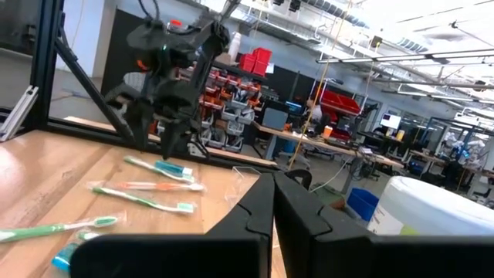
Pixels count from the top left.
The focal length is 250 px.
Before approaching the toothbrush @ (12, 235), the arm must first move thirty centimetres left and sixteen centimetres down.
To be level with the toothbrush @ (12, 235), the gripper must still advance fourteen centimetres.
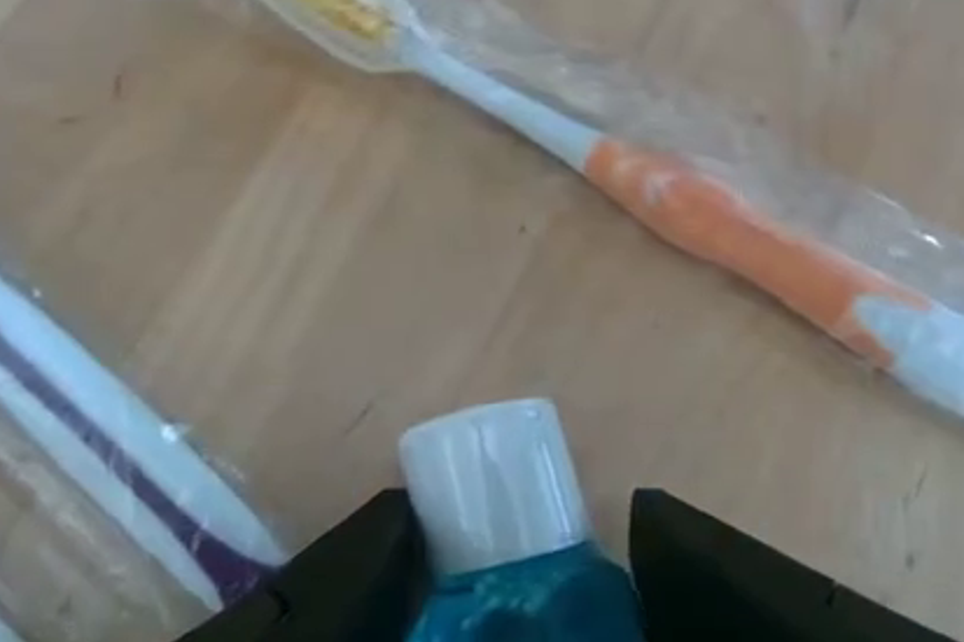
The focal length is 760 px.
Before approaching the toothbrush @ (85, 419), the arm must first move six centimetres left and two centimetres up.
